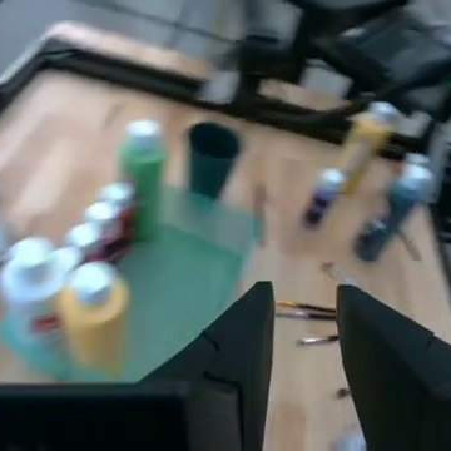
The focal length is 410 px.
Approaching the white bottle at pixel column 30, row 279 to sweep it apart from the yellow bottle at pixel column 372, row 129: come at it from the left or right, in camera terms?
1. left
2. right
2
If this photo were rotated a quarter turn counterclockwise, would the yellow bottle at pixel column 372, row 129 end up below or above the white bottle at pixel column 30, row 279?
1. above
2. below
1
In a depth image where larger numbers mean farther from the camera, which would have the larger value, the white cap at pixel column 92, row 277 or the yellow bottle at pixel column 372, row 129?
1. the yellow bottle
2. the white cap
1
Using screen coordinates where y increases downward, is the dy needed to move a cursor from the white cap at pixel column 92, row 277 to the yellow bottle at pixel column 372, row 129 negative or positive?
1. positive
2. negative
2
